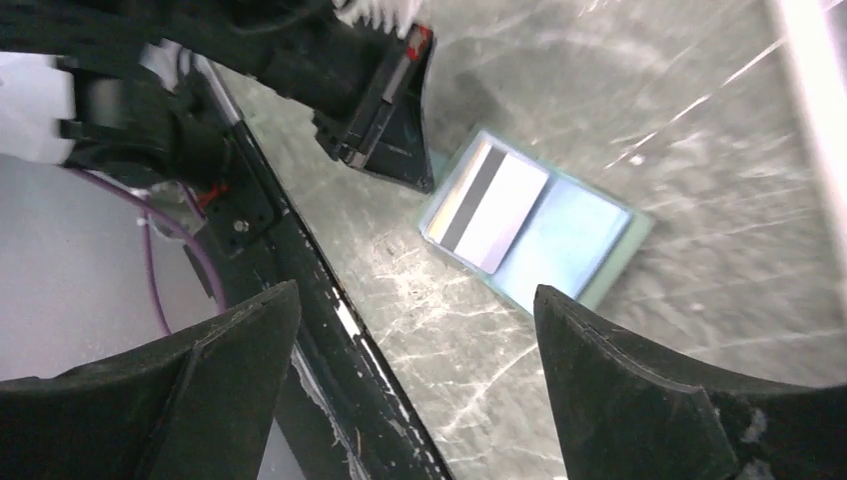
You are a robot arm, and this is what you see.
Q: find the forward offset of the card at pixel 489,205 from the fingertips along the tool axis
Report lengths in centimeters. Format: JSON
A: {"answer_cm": 15.0}
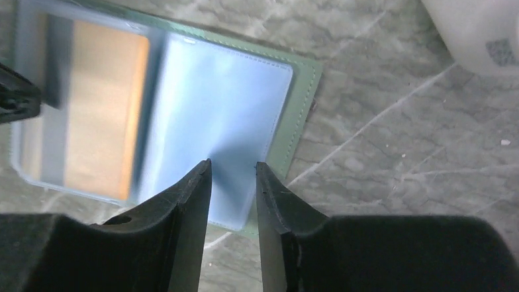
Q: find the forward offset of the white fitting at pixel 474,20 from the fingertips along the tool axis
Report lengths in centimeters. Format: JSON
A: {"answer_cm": 1.5}
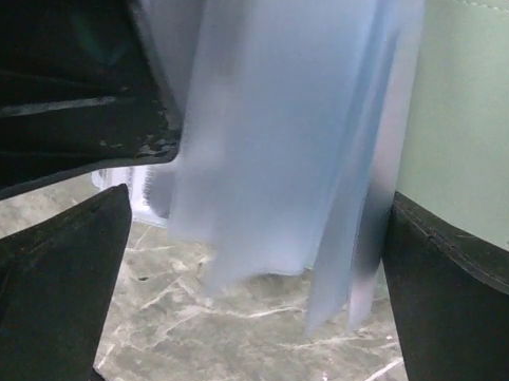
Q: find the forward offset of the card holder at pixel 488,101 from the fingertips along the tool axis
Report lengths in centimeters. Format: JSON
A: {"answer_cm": 2.4}
